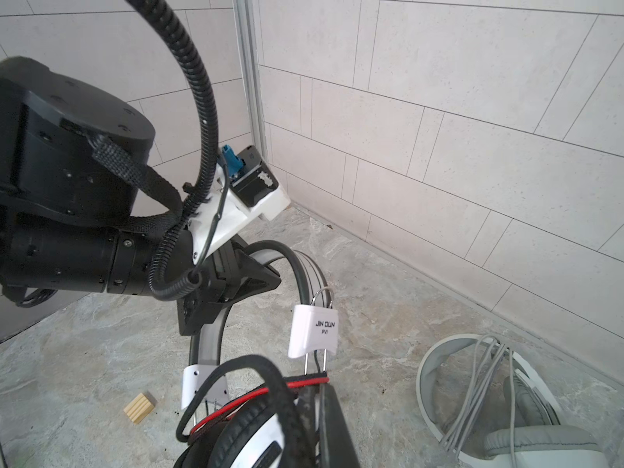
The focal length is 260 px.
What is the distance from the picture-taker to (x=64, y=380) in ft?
1.472

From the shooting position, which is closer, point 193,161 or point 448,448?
point 448,448

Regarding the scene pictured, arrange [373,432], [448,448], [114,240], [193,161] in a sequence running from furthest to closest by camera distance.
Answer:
[193,161] > [373,432] > [448,448] > [114,240]

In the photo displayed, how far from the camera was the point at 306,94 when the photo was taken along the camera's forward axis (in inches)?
26.06

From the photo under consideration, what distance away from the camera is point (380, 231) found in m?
0.698

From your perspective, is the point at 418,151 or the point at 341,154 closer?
the point at 418,151

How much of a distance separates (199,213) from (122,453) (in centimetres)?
40.7

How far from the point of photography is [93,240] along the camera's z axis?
17.8cm

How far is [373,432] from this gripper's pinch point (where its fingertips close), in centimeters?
39.7

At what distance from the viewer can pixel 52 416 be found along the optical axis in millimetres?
408

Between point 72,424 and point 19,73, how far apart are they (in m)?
0.500

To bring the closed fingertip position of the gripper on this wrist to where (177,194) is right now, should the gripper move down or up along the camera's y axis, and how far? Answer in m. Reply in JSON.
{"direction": "up", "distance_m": 0.080}

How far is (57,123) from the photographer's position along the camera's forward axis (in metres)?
0.131

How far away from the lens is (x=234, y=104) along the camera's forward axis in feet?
2.461

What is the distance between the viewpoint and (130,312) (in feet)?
1.795

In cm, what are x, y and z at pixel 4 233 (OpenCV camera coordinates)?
(-17.1, 0.0, 15.0)

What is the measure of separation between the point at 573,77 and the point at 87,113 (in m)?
0.528

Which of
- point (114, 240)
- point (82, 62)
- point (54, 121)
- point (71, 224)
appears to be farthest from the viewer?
point (82, 62)

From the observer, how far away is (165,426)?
39.8 cm

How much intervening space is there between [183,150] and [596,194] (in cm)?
82.3

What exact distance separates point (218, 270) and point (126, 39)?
56.8 cm

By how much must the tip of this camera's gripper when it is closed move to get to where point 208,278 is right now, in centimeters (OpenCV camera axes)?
(-8.1, -2.4, 11.3)

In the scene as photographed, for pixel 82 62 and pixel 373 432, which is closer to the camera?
pixel 373 432

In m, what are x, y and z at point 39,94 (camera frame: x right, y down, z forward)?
(-0.128, -0.061, 0.131)

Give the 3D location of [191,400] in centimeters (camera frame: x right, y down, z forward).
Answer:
(-10.7, 13.9, 22.7)

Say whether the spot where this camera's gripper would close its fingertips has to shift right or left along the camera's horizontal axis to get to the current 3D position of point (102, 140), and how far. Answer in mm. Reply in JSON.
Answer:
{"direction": "left", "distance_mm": 104}
